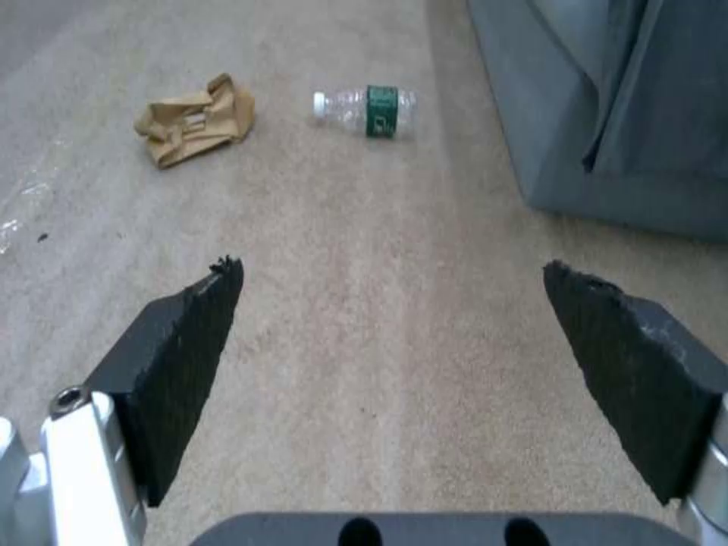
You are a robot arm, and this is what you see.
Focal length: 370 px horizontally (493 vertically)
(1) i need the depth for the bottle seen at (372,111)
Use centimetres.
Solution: 61.7 centimetres
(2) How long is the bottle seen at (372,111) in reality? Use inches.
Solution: 6.8 inches
